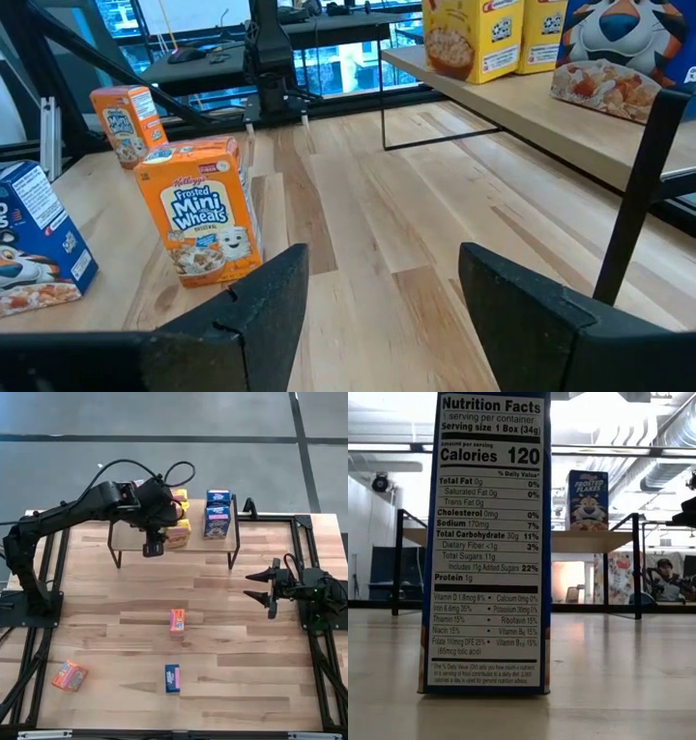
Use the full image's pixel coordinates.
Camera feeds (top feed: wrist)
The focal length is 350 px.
What distance along the pointing axis separates the jaws from the orange-red box at (201, 222)?
A) 10.5 centimetres
B) 16.8 centimetres
C) 27.1 centimetres
D) 6.5 centimetres

B)

what's the side-to-side gap from the fingers to the orange-red box at (201, 222)
A) left 13.8 centimetres
B) right 13.8 centimetres

A)

